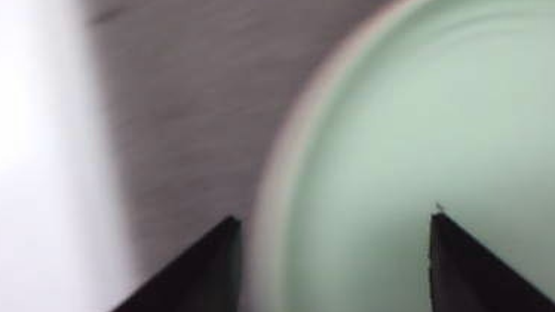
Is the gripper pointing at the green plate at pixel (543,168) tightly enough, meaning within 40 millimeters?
no
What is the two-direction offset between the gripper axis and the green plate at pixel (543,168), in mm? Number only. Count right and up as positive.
[78, -51]
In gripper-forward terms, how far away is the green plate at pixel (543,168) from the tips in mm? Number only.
118
